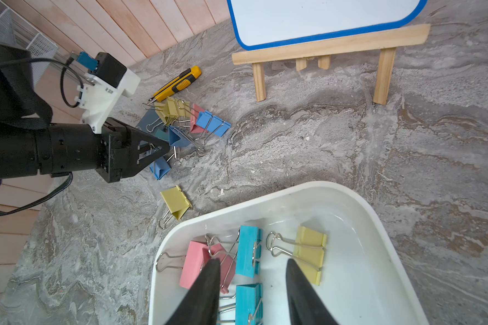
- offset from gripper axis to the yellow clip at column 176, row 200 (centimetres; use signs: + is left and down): (+13.4, +10.7)
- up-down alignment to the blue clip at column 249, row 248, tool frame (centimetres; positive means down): +9.6
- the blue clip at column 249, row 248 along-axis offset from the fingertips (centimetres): 9.3
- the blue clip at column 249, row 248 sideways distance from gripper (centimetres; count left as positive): +0.5
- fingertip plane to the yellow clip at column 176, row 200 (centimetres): 19.4
